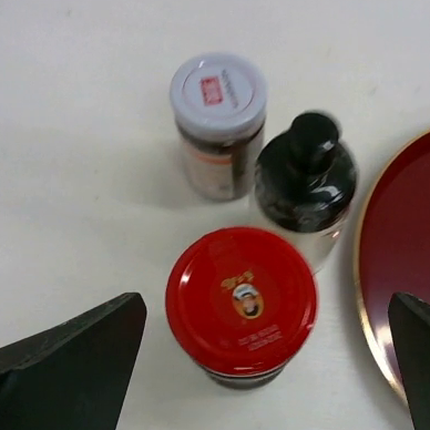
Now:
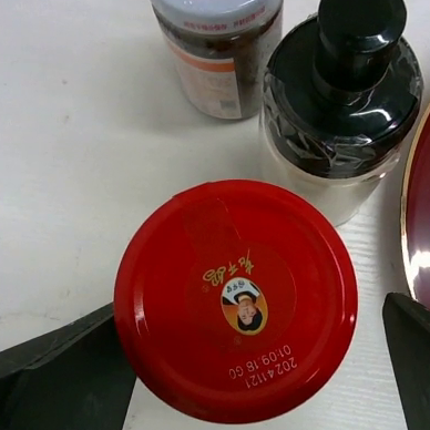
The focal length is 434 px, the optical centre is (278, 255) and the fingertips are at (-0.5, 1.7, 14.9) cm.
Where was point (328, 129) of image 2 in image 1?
[297, 199]
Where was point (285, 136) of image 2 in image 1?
[268, 205]
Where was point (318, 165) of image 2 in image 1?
[291, 223]
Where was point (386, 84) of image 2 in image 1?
[333, 171]
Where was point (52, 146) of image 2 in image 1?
[84, 217]
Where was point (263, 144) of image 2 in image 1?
[252, 212]
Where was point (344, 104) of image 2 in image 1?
[307, 184]
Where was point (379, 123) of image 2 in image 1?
[331, 195]
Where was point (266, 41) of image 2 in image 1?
[253, 146]
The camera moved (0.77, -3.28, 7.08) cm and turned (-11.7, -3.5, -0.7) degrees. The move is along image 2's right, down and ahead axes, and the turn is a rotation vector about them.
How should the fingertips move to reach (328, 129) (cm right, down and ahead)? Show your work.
In image 1: (297, 199)
Lens distortion: small
Corrected for the turn = (297, 199) rotated by (11.7, 3.5, 0.7) degrees = (327, 105)
Parallax in y = 105 - 129 = -24 px
Pixels from centre = 105 - 255 = -150 px
Depth = (focal length * move down - pixels from centre * move ahead) / parallax = (434 * (-3.28) - (-150) * 7.08) / (-24) = (-1423.52 - (-1062)) / (-24) = -361.52 / (-24) = 15.1 cm
Right of the camera = (x - centre x) * depth / focal length = (328 - 278) * 15.1 / 434 = 1.7 cm
Down from the camera = (y - centre y) * depth / focal length = (129 - 255) * 15.1 / 434 = -4.4 cm
From the fingertips = (right, down, depth) - fingertips = (1.7, -4.4, 15.1) - (-0.5, 1.7, 14.9) = (2.2, -6.1, 0.2) cm
Between the fingers? no
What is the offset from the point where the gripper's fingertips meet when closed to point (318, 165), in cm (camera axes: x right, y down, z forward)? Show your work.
In image 1: (291, 223)
Lens distortion: small
Corrected for the turn = (291, 223) rotated by (11.7, 3.5, 0.7) degrees = (320, 131)
Parallax in y = 131 - 165 = -34 px
Pixels from centre = 131 - 255 = -124 px
Depth = (focal length * move down - pixels from centre * move ahead) / parallax = (434 * (-3.28) - (-124) * 7.08) / (-34) = (-1423.52 - (-877.92)) / (-34) = -545.6 / (-34) = 16.0 cm
Right of the camera = (x - centre x) * depth / focal length = (318 - 278) * 16.0 / 434 = 1.5 cm
Down from the camera = (y - centre y) * depth / focal length = (165 - 255) * 16.0 / 434 = -3.3 cm
From the fingertips = (right, down, depth) - fingertips = (1.5, -3.3, 16.0) - (-0.5, 1.7, 14.9) = (2.0, -5.0, 1.1) cm
Between the fingers? no
